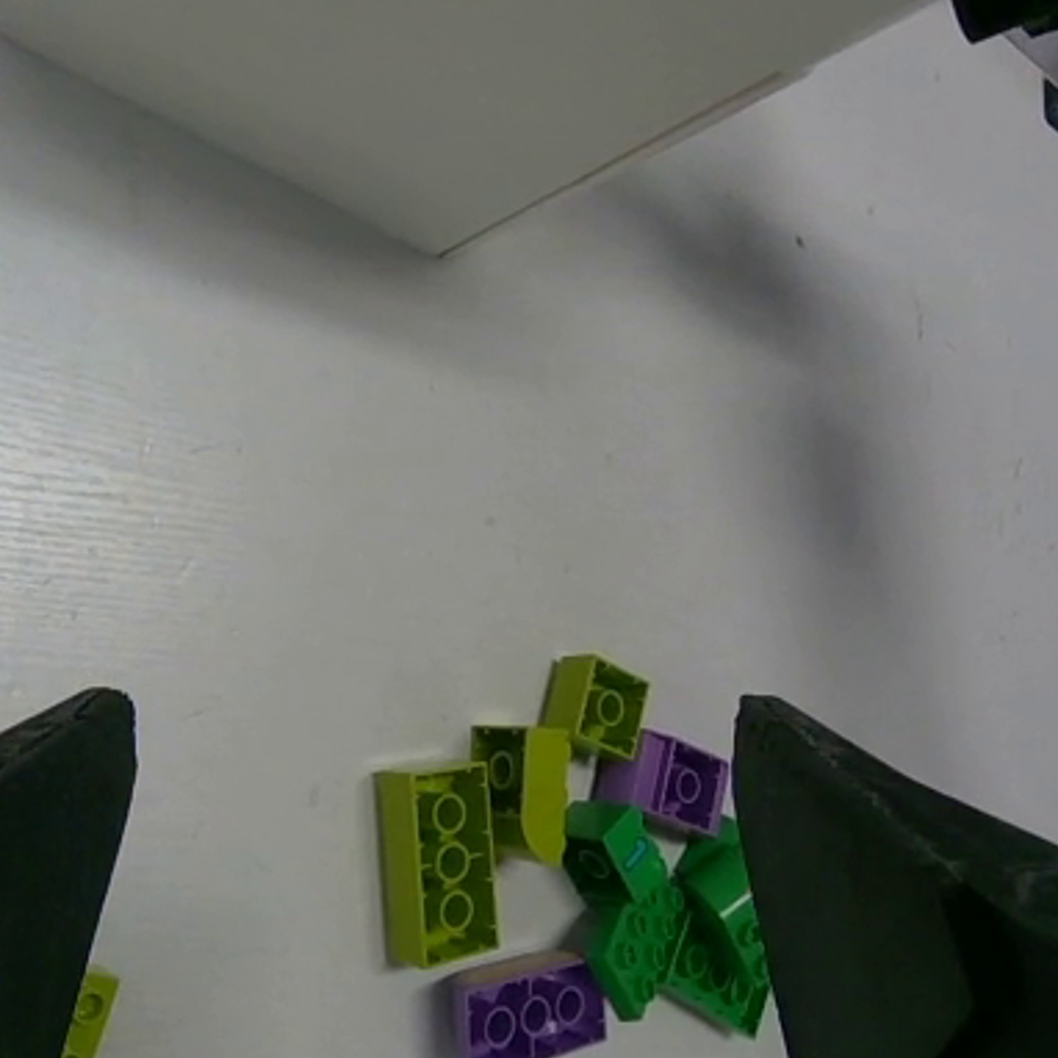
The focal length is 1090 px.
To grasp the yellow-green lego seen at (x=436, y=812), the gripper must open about 36 mm.
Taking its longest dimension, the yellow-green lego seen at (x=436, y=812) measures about 64 mm.
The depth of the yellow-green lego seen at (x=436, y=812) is 358 mm.
